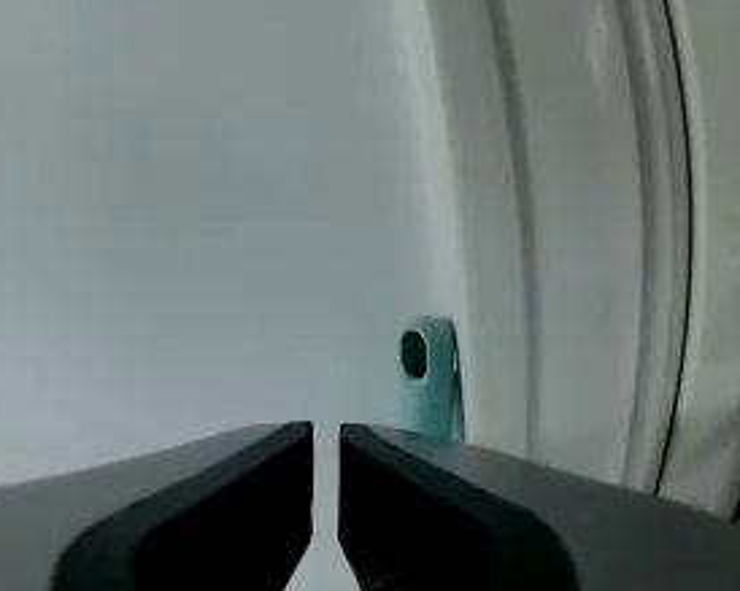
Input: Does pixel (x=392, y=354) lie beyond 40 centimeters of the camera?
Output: no
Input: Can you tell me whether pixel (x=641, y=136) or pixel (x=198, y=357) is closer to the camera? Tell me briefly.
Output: The closer one is pixel (x=641, y=136).
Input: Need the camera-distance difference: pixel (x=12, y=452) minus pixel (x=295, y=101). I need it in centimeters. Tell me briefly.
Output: Looks like 9.7 centimeters.
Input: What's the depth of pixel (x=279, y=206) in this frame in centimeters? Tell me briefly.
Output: That's 16.9 centimeters.
